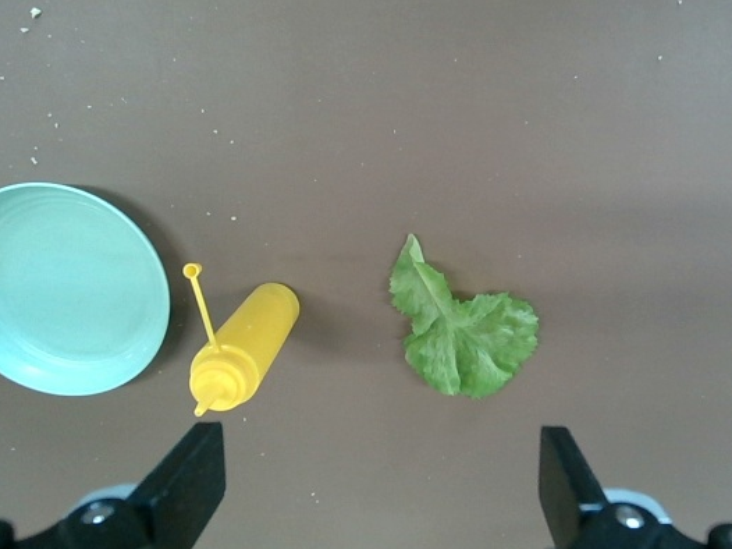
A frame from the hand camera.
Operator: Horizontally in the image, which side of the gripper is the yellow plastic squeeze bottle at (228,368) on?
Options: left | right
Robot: left
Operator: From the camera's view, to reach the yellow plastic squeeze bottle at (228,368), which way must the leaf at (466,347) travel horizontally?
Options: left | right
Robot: left
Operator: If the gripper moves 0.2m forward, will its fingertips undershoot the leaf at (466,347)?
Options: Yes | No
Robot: Yes
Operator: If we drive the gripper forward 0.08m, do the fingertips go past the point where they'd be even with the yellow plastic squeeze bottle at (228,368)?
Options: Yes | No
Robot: No
